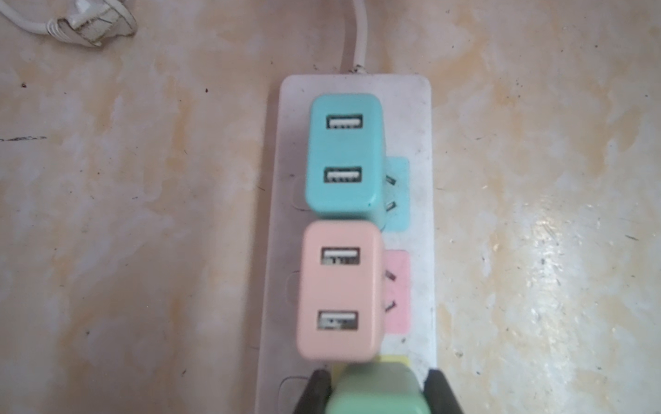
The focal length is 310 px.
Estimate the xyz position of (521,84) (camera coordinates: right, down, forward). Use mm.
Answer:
(115, -69, 175)

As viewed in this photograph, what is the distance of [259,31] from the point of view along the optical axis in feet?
0.702

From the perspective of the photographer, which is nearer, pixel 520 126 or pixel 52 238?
pixel 520 126

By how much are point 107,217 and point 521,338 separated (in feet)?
0.785

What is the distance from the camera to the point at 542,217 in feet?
0.517

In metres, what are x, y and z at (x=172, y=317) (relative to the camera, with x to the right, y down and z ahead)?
(-0.083, 0.056, 0.185)

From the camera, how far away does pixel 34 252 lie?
0.683ft

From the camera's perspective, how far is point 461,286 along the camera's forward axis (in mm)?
159

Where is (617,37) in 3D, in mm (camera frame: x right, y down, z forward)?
(177, -98, 169)

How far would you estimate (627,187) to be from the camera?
0.152m

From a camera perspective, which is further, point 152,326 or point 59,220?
point 59,220

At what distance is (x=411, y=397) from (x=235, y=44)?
0.215 m

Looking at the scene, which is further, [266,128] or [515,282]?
[266,128]

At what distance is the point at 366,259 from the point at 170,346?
0.454 ft

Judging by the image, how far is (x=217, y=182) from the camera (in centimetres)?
19.7

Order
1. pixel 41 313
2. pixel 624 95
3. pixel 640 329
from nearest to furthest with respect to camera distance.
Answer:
pixel 640 329, pixel 624 95, pixel 41 313

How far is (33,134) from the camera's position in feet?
0.742

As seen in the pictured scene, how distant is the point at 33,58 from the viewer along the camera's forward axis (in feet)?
0.786

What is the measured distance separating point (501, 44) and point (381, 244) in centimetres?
16.1

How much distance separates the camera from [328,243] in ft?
0.328

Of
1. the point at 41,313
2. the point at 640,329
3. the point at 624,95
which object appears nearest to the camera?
the point at 640,329

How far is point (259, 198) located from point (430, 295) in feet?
0.357

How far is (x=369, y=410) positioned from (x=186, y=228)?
0.155 m
